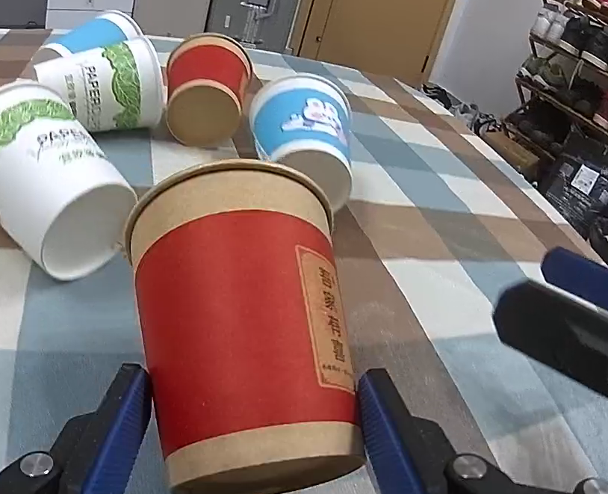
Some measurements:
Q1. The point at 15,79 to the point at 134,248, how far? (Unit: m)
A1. 0.397

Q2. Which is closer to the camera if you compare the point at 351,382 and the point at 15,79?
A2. point at 351,382

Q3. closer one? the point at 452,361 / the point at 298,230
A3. point at 298,230

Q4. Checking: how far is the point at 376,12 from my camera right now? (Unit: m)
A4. 2.634

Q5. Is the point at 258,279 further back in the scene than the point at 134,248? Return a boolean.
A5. False

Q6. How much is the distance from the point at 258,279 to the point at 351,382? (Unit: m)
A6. 0.038

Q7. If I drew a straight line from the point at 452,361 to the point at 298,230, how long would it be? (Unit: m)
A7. 0.153

